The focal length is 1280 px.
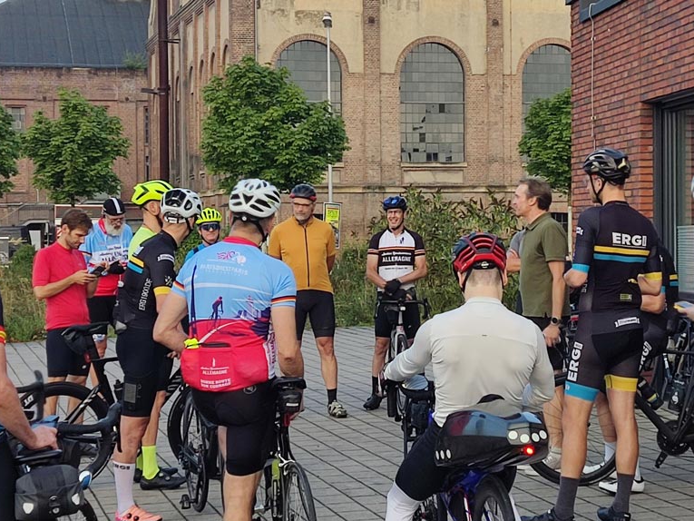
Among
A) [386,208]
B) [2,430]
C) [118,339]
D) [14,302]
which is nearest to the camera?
[2,430]

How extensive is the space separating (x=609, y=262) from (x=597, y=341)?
17.5 inches

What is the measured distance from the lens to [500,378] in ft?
16.7

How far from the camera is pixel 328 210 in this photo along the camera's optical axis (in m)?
28.6

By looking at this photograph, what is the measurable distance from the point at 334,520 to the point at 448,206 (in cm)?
1879

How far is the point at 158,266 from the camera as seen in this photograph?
7635 mm

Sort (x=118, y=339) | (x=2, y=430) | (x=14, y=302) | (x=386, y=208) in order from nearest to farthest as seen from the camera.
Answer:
(x=2, y=430) → (x=118, y=339) → (x=386, y=208) → (x=14, y=302)

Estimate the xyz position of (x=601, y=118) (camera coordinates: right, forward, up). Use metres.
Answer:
(2.55, 12.73, 1.42)

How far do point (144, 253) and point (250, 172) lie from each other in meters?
30.5

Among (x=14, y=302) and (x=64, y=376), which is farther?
(x=14, y=302)

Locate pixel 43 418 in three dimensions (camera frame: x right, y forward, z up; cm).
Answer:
(-110, 471, -58)

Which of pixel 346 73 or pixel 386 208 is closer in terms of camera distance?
pixel 386 208

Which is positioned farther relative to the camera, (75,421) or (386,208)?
(386,208)

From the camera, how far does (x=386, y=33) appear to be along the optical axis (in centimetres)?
5001

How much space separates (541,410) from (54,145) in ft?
163

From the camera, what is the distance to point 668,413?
8.82 m

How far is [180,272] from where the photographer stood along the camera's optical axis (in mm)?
6215

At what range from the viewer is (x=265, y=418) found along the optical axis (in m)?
5.92

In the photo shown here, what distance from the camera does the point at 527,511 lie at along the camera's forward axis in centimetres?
771

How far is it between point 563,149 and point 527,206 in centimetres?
3599

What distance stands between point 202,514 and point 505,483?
3.11 metres

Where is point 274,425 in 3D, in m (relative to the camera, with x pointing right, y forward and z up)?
(-0.34, 6.06, -0.78)

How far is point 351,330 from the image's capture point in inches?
859
